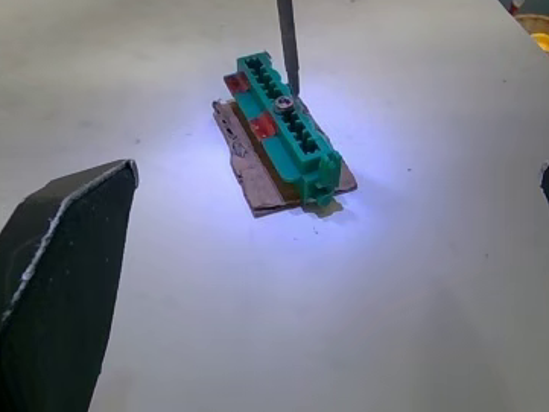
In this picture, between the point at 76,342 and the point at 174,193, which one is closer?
the point at 76,342

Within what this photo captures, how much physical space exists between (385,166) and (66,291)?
4.16 inches

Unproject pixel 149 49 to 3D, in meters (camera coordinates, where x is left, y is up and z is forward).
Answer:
(0.041, 0.052, 0.196)

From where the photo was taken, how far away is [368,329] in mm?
133

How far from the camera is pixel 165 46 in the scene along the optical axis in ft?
0.645

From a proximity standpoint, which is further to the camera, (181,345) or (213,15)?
(213,15)

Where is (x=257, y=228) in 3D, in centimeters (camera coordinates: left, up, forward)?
(0.4, -0.5, 14.9)

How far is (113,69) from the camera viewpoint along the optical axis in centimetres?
19.0

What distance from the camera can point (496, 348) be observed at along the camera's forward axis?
0.130m

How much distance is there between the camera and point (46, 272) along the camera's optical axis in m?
0.070

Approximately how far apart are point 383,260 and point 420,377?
0.095 ft

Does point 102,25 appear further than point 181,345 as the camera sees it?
Yes

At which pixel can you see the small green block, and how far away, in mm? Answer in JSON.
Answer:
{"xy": [289, 133], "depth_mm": 147}

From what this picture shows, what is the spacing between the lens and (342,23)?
204mm

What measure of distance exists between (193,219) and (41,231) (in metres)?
0.079

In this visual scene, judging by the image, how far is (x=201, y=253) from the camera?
14.6cm

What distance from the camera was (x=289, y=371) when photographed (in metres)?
0.127
